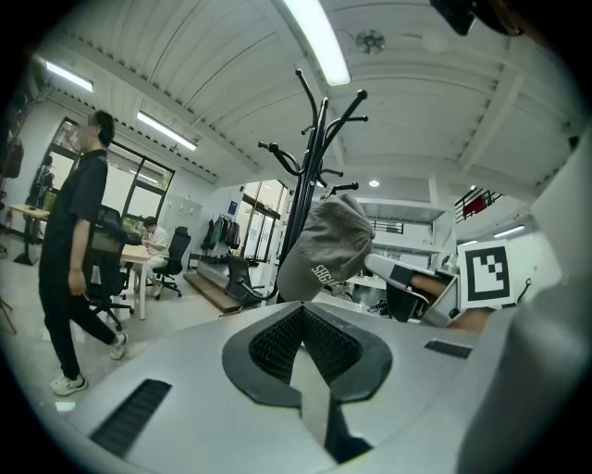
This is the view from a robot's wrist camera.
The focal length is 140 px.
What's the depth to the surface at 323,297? about 1.74m
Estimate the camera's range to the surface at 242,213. about 4.30m
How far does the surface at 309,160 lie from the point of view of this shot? about 0.33m
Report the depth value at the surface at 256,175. about 2.94m
